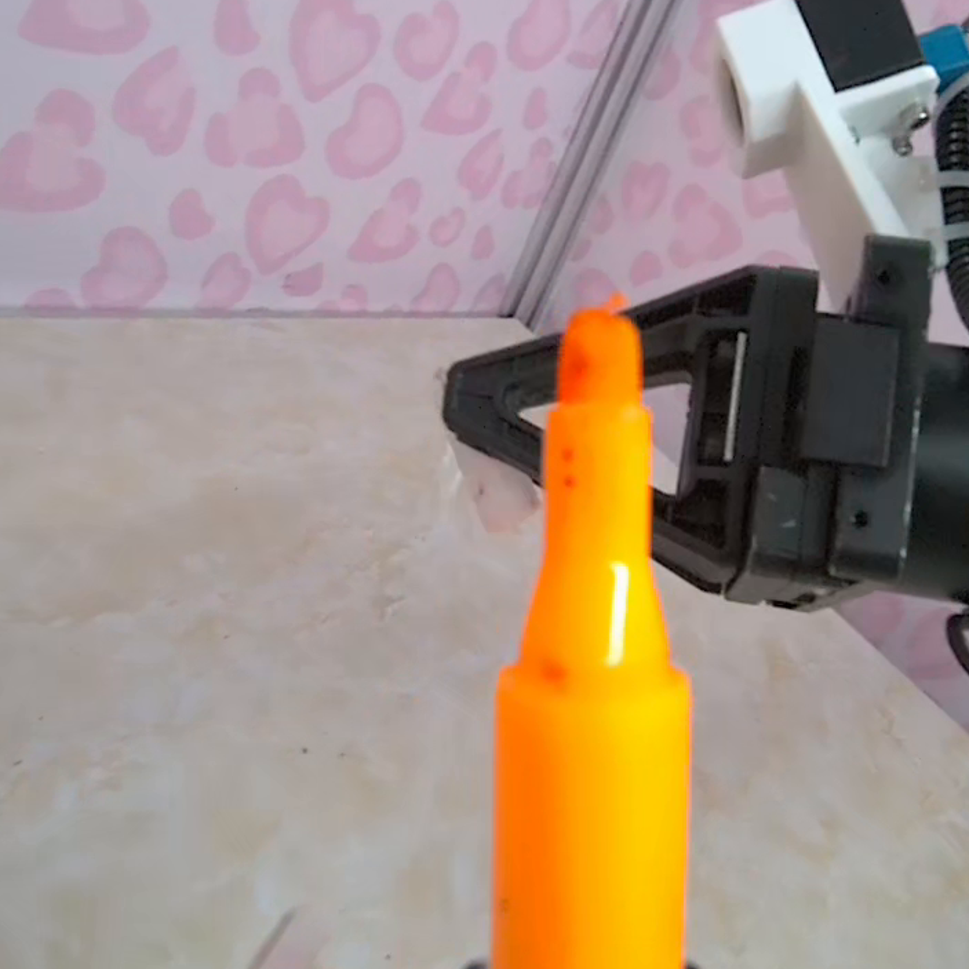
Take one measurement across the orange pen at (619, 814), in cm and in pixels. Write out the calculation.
Physical size ≈ 1.4 cm
Endpoints: (496, 811), (688, 816)
Size in pixels = sqrt((688 - 496)^2 + (816 - 811)^2) = 192 px
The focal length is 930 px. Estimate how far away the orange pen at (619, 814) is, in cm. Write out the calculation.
Distance = focal length * physical size / size in pixels = 930 * 1.4 / 192 = 6.8 cm
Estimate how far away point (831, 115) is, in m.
0.22
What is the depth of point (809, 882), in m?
0.50
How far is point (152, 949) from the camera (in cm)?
32.8
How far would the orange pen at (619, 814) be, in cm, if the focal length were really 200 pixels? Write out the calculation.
Distance = focal length * physical size / size in pixels = 200 * 1.4 / 192 = 1.5 cm
